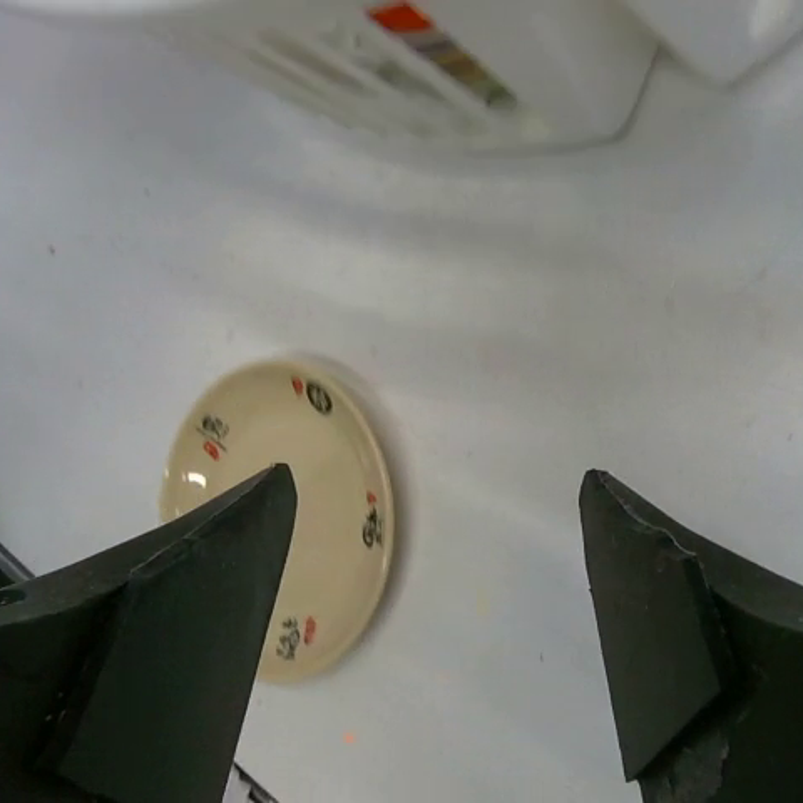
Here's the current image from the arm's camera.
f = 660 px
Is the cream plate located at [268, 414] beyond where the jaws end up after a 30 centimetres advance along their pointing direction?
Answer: no
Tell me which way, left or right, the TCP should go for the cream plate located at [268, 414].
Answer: left
